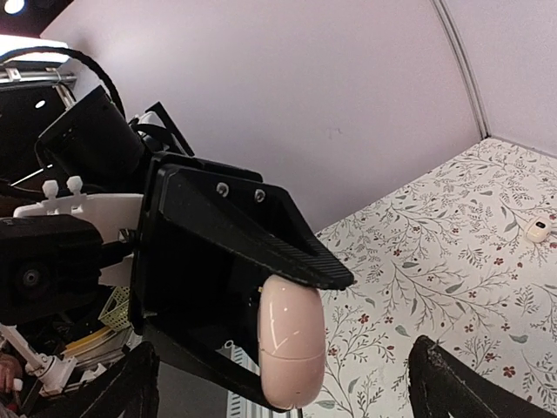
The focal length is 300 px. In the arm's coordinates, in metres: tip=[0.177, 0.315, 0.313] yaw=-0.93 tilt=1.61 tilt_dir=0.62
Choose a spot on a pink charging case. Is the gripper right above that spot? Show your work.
Pink charging case: at (291, 308)
Where the gripper would land: (283, 359)
Gap right in the picture ≈ 0.013 m
Gap up in the picture ≈ 0.002 m
Picture right, in the arm's axes = (cos(yaw), sin(yaw)) = (cos(-0.93), sin(-0.93)) = (0.598, -0.802)
Picture up, in the arm's axes = (-sin(yaw), cos(yaw)) = (0.802, 0.598)
Move = gap right × picture right + gap up × picture up = 0.013 × (0.598, -0.802) + 0.002 × (0.802, 0.598) = (0.009, -0.009) m
Target = tip + move = (0.177, 0.315) + (0.009, -0.009) = (0.186, 0.306) m
Distance to move = √(0.009² + (-0.009)²) = 0.013 m
Lined up (within 0.02 m)? 0.013 < 0.02, so yes
